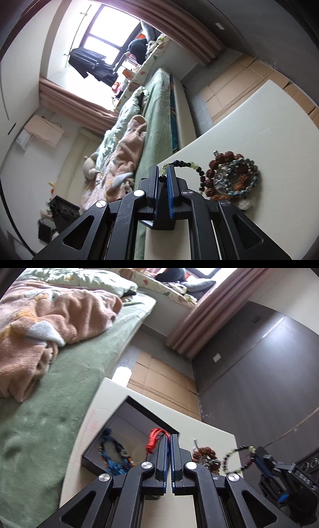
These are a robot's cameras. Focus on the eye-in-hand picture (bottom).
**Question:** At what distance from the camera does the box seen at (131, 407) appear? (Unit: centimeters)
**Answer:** 21.6 cm

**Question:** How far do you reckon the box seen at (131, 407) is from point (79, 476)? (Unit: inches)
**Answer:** 5.3 in

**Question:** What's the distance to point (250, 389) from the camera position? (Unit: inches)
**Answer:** 31.1 in

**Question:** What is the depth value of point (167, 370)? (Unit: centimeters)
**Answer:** 131.7 cm

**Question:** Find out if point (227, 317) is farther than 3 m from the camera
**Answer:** No

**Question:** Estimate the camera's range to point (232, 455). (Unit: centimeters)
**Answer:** 34.4 cm

